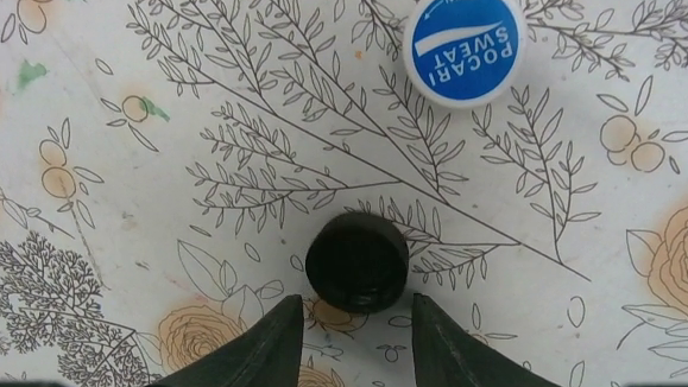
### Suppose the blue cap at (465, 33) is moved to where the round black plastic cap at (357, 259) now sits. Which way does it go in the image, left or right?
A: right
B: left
B

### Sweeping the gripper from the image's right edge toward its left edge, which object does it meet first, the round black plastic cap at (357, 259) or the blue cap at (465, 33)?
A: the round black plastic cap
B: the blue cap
B

